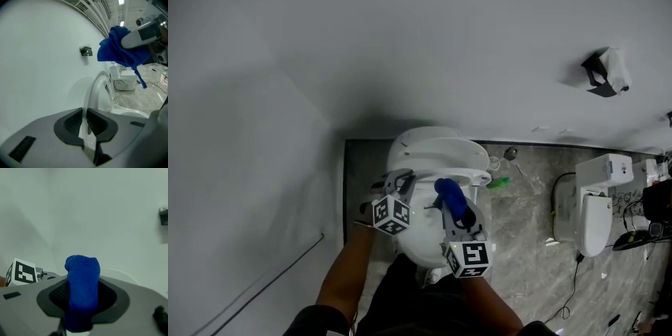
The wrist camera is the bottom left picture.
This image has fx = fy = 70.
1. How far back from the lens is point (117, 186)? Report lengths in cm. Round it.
33 cm.
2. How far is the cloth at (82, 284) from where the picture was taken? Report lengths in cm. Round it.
7 cm.
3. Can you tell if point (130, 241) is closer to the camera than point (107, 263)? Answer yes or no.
Yes.
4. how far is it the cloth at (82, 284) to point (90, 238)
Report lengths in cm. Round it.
47 cm.
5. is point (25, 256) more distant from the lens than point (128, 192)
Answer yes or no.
Yes.
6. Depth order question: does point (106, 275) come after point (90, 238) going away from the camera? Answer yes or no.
No.
